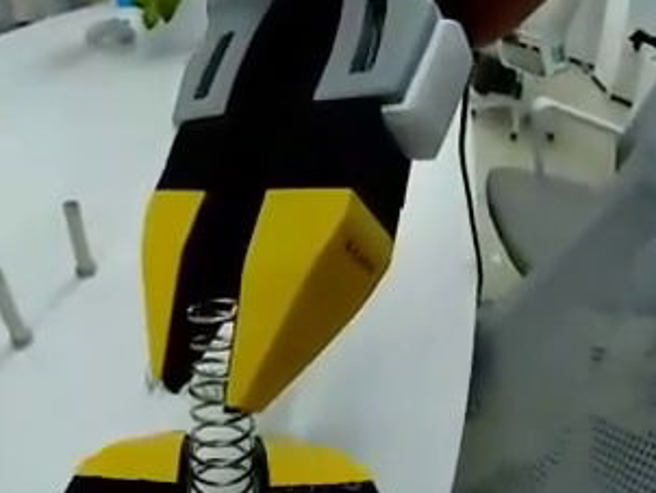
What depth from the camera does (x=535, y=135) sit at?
1.133m

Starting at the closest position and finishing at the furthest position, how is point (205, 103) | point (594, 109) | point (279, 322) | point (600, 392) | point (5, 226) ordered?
point (279, 322) < point (205, 103) < point (600, 392) < point (5, 226) < point (594, 109)

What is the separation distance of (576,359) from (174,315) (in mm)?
227

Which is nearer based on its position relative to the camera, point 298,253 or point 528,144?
point 298,253

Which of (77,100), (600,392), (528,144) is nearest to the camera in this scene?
(600,392)

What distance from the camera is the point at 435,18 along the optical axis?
9.3 centimetres

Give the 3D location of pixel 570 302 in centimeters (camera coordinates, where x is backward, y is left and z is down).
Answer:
(-24.4, -14.5, 3.4)

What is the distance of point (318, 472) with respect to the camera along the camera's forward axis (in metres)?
0.087

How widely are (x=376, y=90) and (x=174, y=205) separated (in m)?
0.056

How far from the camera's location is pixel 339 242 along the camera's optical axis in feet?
0.284

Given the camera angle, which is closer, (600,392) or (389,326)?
(600,392)

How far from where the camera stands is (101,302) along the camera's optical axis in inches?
10.80

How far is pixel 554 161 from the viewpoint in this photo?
7.762ft

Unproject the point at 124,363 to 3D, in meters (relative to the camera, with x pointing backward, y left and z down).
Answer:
(-0.242, 0.115, 0.070)

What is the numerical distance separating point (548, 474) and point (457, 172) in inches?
13.04

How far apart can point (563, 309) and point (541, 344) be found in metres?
0.024

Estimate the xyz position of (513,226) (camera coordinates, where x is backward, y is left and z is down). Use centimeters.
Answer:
(-90.8, -39.2, -3.6)

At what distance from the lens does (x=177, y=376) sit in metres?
0.098

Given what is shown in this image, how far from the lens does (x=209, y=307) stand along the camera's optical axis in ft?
0.339

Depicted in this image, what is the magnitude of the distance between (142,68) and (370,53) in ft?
2.274

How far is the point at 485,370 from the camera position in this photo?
0.917ft

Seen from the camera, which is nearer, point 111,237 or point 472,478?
point 472,478

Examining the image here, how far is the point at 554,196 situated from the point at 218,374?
111.4 cm
